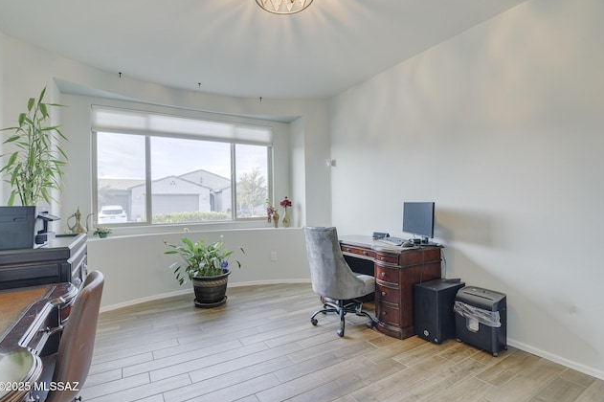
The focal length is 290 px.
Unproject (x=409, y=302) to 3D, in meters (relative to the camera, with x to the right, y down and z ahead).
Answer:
(1.02, 0.97, 2.75)

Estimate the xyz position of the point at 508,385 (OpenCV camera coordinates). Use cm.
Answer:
(142, 126, 199)

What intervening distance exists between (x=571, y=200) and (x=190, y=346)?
10.9 feet

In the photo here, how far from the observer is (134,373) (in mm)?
2182

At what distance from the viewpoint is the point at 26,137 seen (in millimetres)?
2788

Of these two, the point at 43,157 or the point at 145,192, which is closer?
the point at 43,157

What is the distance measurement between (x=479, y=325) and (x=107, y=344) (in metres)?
3.26

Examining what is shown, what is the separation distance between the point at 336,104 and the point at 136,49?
272 centimetres

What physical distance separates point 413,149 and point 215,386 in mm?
2971

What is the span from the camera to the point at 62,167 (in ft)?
11.5

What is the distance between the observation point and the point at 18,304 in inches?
52.5

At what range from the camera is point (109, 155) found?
3854mm

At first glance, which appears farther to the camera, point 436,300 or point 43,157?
point 43,157

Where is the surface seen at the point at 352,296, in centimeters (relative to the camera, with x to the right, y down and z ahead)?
(50, 93, 283)

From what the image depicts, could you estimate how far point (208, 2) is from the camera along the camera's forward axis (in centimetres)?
231

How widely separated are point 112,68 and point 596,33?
4.55m

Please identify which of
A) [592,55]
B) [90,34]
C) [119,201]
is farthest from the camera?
[119,201]

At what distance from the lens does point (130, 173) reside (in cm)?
398

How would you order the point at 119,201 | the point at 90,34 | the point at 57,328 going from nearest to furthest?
the point at 57,328 → the point at 90,34 → the point at 119,201

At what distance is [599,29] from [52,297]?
3.76 m

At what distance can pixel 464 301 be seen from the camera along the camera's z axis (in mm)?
2513

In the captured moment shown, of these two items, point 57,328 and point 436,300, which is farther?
point 436,300

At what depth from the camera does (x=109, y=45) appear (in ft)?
9.53
